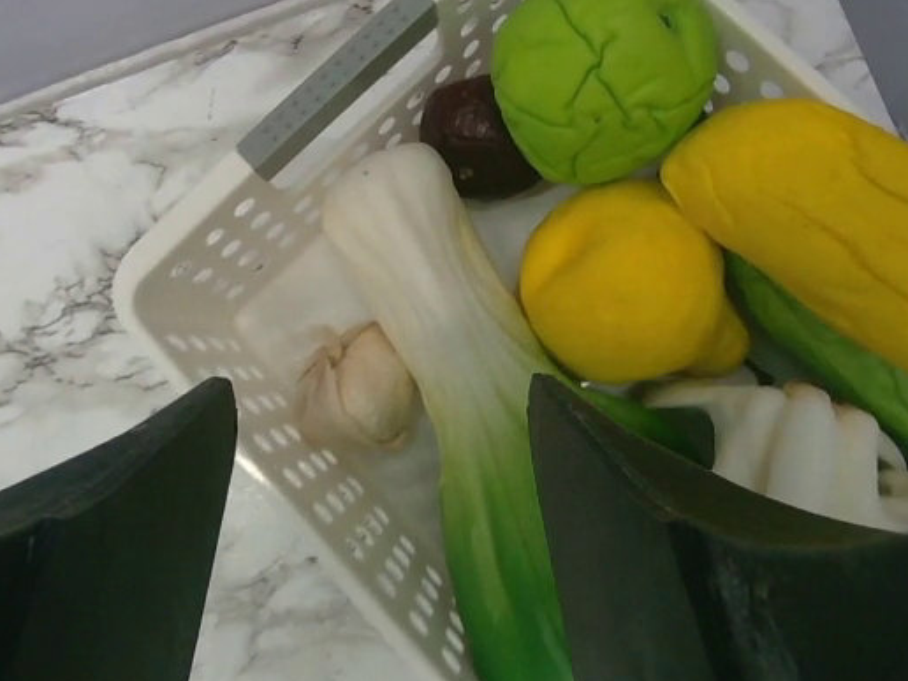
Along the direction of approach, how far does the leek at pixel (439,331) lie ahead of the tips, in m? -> 0.064 metres.
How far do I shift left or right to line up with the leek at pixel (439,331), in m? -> 0.017 metres to the right.
